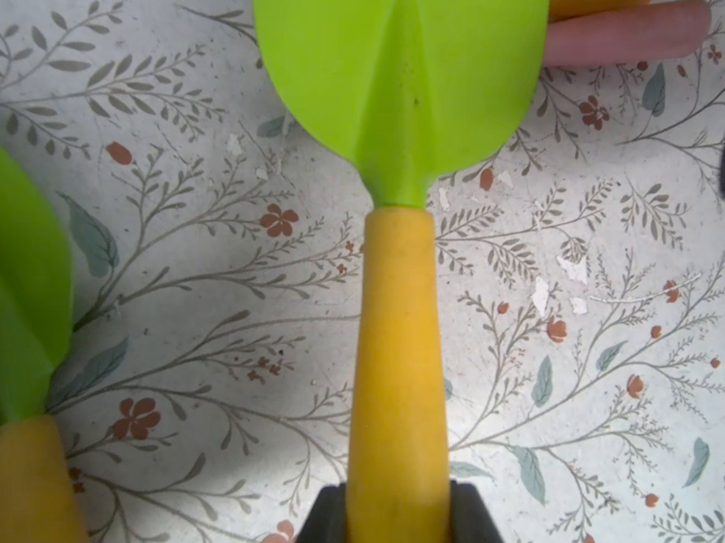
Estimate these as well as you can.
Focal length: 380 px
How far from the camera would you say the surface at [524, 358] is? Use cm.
17.8 cm
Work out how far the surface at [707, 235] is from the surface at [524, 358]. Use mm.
143 mm
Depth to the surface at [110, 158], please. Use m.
0.152 m
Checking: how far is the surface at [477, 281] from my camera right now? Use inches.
7.0 in
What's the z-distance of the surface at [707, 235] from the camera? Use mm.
211 mm
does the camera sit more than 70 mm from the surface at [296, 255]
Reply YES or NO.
YES
